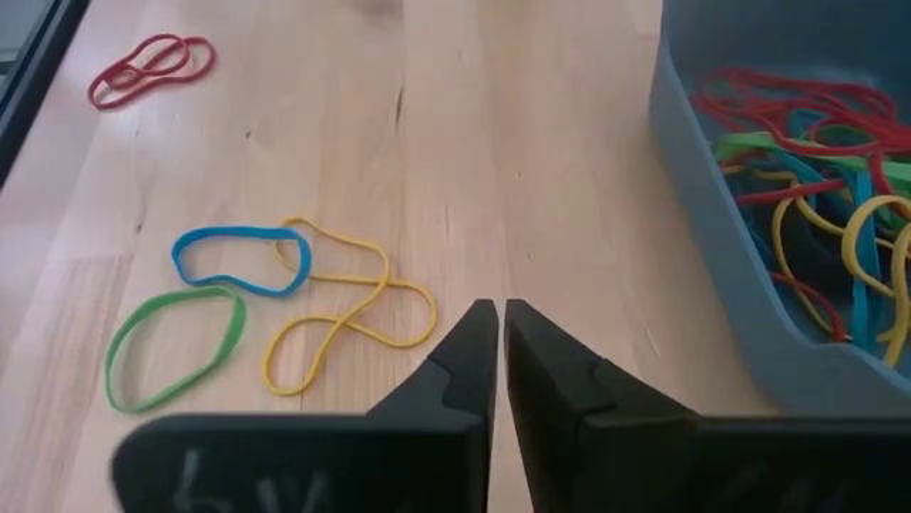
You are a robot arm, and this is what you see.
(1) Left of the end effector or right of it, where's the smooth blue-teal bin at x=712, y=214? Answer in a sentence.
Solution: The smooth blue-teal bin at x=712, y=214 is positioned to the gripper's right.
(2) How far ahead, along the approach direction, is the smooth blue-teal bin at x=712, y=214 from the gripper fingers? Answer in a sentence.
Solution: The approach-axis offset between the TCP and the smooth blue-teal bin at x=712, y=214 is 8.1cm.
